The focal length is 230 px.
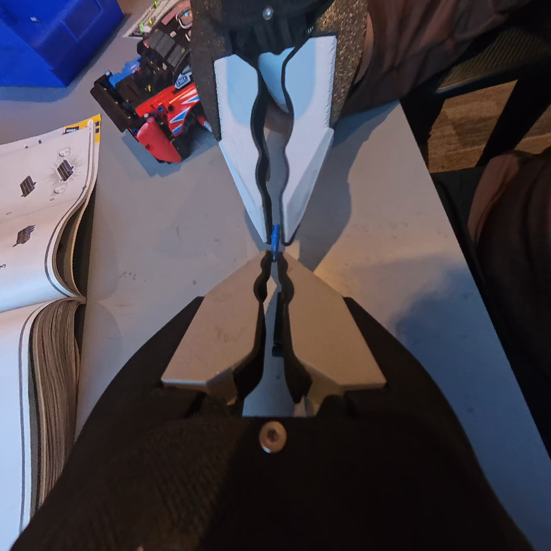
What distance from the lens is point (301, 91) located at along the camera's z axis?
0.388 feet

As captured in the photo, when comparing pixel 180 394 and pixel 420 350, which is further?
pixel 420 350

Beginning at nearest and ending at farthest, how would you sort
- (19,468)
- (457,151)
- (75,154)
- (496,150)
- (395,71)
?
(19,468) → (395,71) → (75,154) → (496,150) → (457,151)

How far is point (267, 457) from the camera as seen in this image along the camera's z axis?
0.05m

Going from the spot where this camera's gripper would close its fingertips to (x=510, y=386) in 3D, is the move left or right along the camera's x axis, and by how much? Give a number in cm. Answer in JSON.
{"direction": "right", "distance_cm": 14.2}

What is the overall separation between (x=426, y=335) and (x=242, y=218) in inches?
6.79

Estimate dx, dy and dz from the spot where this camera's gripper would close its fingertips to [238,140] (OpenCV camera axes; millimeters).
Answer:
(-20, -61, -22)

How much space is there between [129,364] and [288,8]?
0.17 metres

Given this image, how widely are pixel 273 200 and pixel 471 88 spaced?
9.41 inches

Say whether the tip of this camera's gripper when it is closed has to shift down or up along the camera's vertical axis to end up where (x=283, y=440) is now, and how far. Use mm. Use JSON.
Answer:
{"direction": "down", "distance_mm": 51}

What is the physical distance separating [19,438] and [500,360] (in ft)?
1.01

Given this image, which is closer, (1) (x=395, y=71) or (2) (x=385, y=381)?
(2) (x=385, y=381)

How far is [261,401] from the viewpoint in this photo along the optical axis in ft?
0.52

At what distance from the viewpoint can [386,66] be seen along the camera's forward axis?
19.9 cm

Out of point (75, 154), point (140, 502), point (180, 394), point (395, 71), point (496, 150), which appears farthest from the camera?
point (496, 150)

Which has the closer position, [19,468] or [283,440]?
[283,440]

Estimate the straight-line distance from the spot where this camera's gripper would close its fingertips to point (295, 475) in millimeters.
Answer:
121

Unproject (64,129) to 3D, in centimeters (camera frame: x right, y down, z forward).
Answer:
(-28.2, -19.5, 30.9)

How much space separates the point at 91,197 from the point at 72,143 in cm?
10.4

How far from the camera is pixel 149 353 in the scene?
72mm

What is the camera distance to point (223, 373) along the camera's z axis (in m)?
0.07

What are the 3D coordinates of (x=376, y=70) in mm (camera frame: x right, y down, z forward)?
(87, -176, 198)

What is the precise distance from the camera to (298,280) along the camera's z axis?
10.5 cm

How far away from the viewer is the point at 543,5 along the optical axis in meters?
0.24

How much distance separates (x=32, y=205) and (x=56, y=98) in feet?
0.69

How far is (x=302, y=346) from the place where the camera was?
7.5 cm

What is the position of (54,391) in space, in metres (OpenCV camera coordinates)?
(-0.158, 0.082, 0.165)
